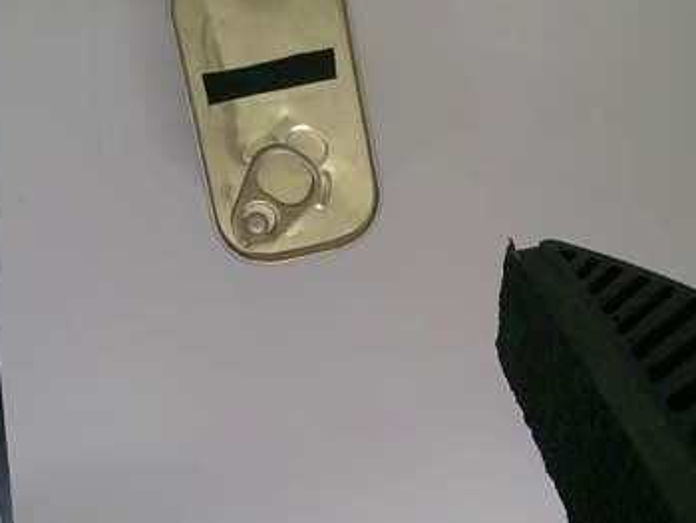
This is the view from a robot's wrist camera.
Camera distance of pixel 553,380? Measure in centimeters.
9.9
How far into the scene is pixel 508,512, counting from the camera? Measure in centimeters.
34.6
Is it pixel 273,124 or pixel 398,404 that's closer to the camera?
pixel 273,124
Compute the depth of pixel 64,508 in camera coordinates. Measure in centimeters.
30.2
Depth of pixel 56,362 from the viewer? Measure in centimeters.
29.1
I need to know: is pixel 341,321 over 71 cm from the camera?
no
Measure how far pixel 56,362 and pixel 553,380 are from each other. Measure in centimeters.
23.6
